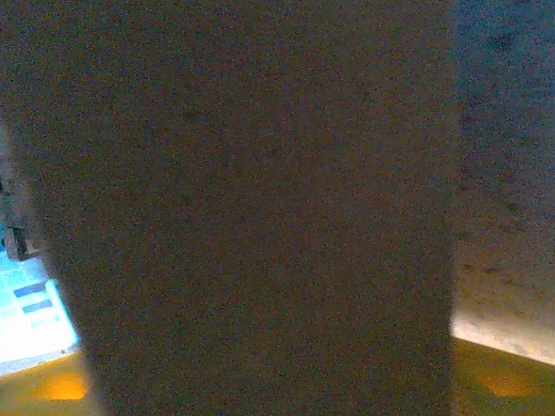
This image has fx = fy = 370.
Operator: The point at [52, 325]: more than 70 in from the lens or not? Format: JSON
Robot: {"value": false}
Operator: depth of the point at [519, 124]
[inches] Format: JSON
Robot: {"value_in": 2.8}
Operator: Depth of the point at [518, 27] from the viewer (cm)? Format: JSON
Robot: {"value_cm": 6.7}
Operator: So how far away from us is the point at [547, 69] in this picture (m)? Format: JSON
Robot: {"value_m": 0.064}
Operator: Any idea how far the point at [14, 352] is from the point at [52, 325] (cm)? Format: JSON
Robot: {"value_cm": 7.5}
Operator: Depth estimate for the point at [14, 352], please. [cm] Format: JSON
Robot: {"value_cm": 70.9}
